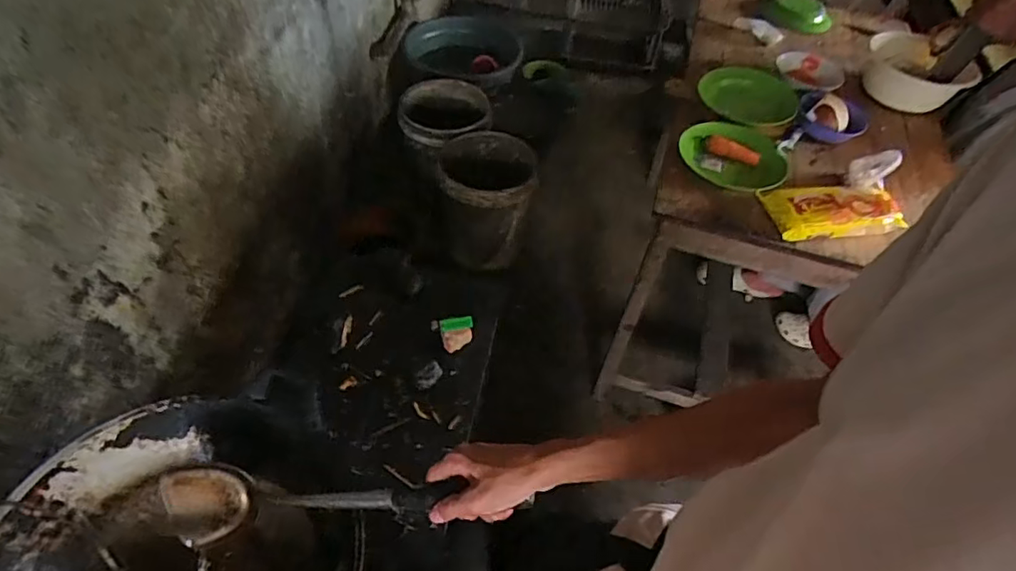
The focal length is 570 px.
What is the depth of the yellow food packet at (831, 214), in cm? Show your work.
Edges: (769, 216), (898, 204)
Real size ~ 23.5 cm
Size in the image = sqrt((898 - 769)**2 + (216 - 204)**2) = 130 px
Depth = focal length * real size / size in the image = 570 * 23.5 / 130 = 103.0 cm
